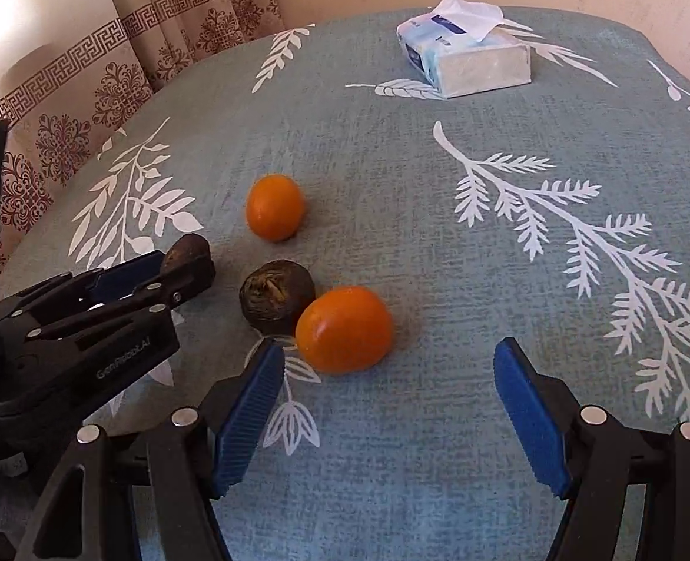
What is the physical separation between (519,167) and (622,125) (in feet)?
0.38

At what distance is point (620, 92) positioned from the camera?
23.0 cm

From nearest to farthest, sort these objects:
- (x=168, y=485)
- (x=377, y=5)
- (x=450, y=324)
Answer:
1. (x=168, y=485)
2. (x=450, y=324)
3. (x=377, y=5)

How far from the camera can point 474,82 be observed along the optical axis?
10.34 inches

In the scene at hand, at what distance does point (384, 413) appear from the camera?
0.479 feet

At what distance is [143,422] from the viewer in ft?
0.56

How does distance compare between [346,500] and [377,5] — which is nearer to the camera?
[346,500]

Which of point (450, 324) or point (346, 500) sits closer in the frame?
point (346, 500)

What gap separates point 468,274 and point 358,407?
0.08 m

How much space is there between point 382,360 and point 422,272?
0.05m

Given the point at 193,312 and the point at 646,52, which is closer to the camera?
the point at 193,312

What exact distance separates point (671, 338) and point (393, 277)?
0.15m

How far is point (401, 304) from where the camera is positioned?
176 mm

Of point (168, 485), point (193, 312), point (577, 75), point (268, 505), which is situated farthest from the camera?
point (577, 75)

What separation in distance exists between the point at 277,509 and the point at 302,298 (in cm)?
10.0

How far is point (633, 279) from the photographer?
0.468 feet

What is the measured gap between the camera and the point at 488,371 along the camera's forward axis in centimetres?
14.4

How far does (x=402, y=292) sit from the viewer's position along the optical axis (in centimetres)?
17.9

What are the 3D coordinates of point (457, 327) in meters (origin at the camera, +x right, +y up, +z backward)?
(0.051, -0.022, -0.160)

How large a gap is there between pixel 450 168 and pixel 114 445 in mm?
229

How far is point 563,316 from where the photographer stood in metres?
0.15

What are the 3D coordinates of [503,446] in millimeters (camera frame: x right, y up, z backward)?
(60, -67, -123)

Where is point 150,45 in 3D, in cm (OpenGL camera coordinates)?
(-37.9, 42.0, -49.7)
